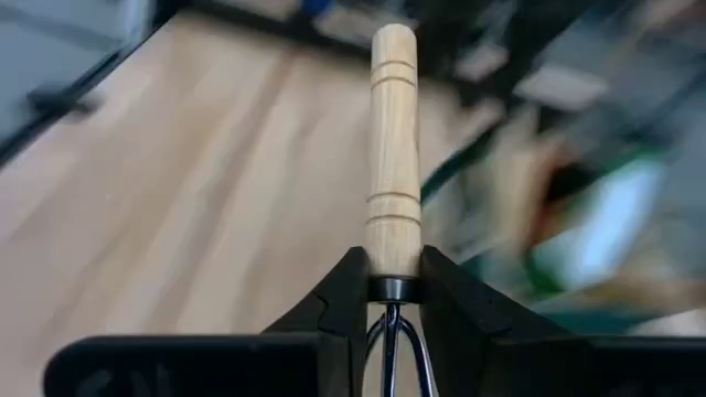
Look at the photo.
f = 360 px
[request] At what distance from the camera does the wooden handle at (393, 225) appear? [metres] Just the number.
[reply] 0.101
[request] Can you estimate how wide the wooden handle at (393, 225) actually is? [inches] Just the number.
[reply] 0.6
